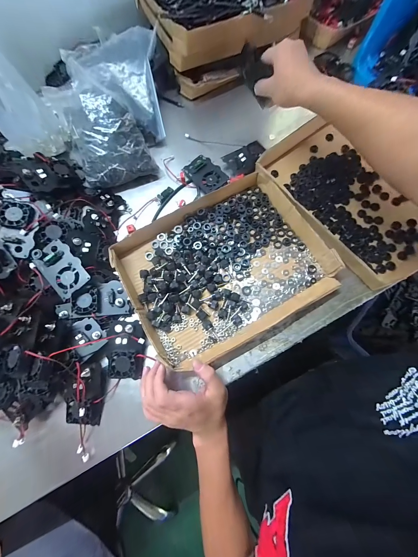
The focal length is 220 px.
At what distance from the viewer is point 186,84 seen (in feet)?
1.590

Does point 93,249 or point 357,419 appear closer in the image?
point 357,419

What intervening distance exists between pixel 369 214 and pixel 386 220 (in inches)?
1.14

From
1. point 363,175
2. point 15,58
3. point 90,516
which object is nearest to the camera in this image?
point 363,175

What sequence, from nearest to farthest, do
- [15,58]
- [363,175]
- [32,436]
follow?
[32,436]
[363,175]
[15,58]

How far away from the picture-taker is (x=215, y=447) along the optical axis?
1.054 feet

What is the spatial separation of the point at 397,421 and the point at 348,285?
0.701 ft

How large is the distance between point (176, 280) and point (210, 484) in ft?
0.994

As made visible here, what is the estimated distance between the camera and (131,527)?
82.3 cm

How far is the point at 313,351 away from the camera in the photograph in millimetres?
503

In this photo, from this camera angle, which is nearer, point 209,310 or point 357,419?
point 357,419

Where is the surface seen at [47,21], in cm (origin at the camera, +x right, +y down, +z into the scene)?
(-53.7, -85.2, 73.2)

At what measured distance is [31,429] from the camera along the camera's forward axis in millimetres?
346

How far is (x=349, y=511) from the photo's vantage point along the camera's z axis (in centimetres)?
19.7

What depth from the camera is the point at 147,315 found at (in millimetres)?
367

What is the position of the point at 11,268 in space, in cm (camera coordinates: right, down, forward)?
(-29.9, -1.5, 33.3)

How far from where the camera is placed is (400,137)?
27.0 cm

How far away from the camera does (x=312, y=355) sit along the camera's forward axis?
49.6 centimetres

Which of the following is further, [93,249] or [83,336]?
[93,249]

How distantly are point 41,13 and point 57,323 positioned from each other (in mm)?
1050

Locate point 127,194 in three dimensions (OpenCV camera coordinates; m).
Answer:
(-0.163, -0.168, 0.442)

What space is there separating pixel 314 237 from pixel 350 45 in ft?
1.732

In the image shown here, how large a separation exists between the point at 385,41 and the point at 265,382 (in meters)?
0.743
